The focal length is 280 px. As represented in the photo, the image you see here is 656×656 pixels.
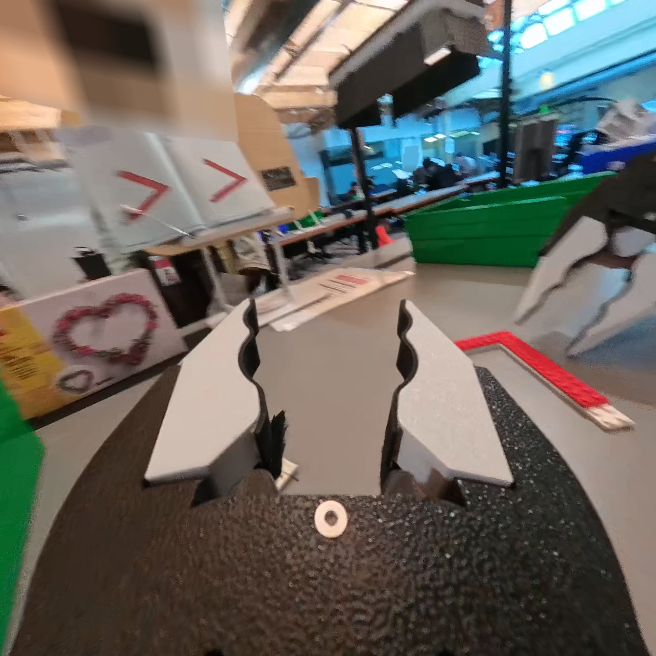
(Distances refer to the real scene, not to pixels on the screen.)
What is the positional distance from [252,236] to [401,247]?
513mm

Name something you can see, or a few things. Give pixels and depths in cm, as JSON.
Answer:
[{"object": "open booklet", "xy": [177, 191], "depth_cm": 41.1}, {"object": "flat white printed sheet", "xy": [340, 291], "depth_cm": 55.5}, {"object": "grey table", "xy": [355, 372], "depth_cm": 29.5}]

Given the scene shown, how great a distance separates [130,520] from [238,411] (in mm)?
29

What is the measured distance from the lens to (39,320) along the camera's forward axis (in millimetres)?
342

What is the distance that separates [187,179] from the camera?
1.396 feet

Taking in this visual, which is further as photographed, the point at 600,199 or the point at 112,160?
the point at 112,160

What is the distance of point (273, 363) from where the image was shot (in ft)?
1.168

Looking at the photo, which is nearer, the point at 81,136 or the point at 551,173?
the point at 81,136

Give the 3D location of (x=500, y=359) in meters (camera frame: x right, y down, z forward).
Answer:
(0.165, 0.030, 0.263)

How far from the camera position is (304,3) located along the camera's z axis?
8.701ft

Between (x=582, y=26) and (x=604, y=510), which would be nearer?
(x=604, y=510)

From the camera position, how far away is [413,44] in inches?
18.65

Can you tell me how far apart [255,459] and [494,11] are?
7.576 metres

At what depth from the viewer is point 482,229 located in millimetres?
469

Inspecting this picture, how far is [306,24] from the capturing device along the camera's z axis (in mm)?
3939

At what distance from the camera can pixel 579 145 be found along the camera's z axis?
10.587ft

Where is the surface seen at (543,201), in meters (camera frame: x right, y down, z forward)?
(0.301, -0.176, 0.384)

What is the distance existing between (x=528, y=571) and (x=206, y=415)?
2.84 inches
